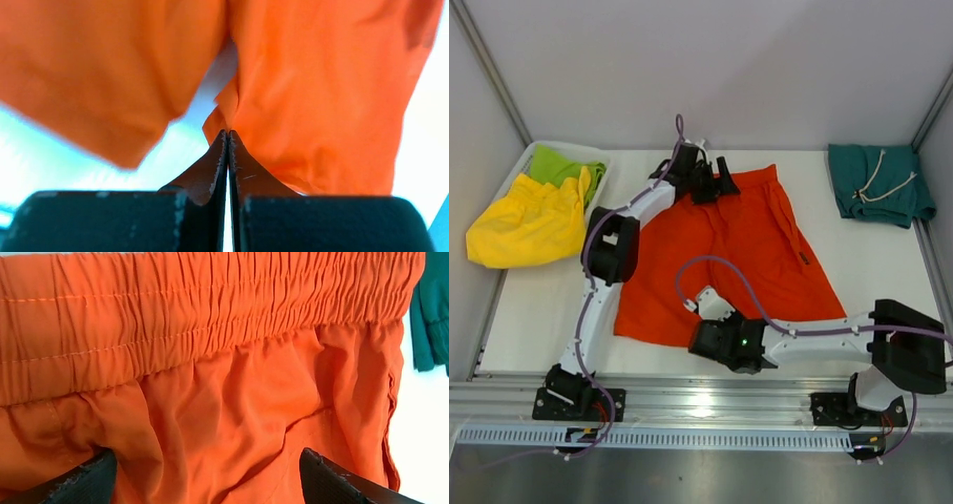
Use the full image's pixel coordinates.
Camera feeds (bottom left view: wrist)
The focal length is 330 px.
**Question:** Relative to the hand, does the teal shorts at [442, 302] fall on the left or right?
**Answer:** right

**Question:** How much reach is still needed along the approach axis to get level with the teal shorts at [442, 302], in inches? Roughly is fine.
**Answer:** about 9 in

